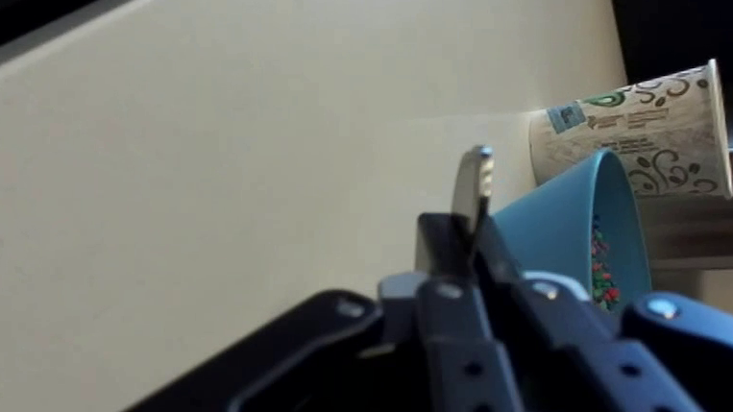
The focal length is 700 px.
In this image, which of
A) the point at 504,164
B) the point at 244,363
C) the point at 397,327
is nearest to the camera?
the point at 244,363

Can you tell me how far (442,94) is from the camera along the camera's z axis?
1.169 feet

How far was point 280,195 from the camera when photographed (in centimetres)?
22.4

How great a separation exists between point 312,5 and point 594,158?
17.1 centimetres

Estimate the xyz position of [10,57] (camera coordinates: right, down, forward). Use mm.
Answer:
(-77, -32, 147)

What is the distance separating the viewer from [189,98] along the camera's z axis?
19.0 cm

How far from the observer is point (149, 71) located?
0.581ft

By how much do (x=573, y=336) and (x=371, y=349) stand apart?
0.03 m

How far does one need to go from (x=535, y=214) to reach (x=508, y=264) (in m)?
0.21

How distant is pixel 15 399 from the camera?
137mm

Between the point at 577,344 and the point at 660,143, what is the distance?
36.7cm

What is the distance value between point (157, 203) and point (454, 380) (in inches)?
4.17

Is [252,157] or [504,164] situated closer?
[252,157]

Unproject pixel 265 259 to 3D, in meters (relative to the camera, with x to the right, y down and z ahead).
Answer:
(-0.031, 0.016, 0.214)

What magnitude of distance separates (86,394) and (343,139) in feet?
0.46

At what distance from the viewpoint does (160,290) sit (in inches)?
6.87

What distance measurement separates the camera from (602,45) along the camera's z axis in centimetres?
79.4

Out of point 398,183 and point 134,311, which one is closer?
point 134,311

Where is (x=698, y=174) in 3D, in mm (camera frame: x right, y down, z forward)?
(200, -19, 438)

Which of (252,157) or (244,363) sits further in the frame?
(252,157)

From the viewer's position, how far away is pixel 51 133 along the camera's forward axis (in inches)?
5.90

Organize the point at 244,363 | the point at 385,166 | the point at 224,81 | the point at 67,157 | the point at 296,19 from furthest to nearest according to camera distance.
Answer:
the point at 385,166 → the point at 296,19 → the point at 224,81 → the point at 67,157 → the point at 244,363

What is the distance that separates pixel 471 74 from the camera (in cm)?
39.7
